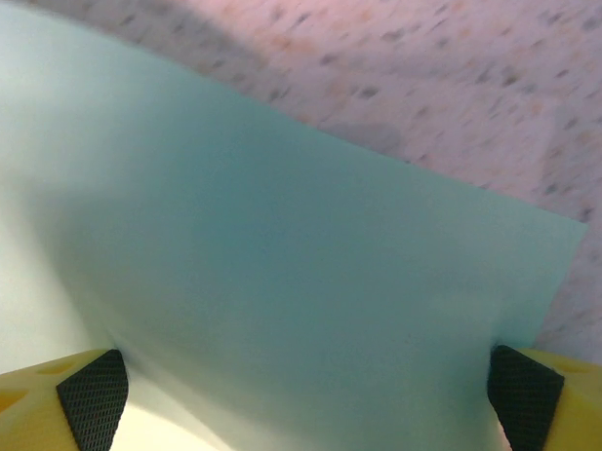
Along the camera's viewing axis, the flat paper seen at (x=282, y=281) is 0.094 metres out.
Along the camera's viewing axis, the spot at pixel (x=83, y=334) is 0.102 metres out.
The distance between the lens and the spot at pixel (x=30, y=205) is 0.095 metres.
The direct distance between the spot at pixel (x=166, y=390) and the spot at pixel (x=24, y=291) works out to 0.046 metres.
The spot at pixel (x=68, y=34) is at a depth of 0.089 metres.
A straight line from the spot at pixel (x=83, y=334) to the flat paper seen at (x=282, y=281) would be 0.056 metres long.
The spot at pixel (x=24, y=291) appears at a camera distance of 0.100 metres.
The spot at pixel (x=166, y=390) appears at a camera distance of 0.103 metres.
